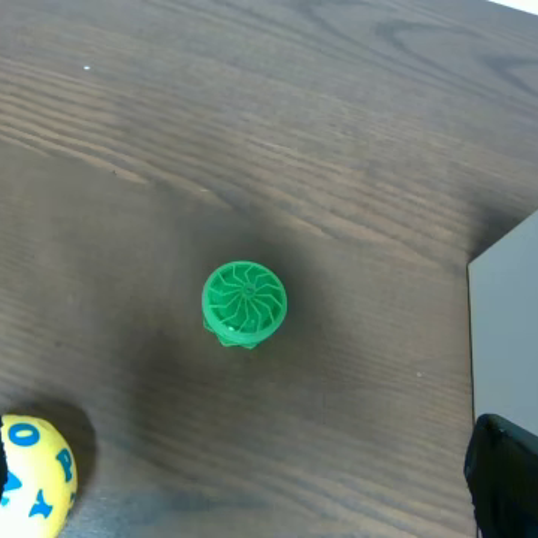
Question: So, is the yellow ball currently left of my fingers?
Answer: Yes

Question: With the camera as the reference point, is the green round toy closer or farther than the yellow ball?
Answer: Farther

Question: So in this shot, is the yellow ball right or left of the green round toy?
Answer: Left

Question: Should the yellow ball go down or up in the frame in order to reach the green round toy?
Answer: Up

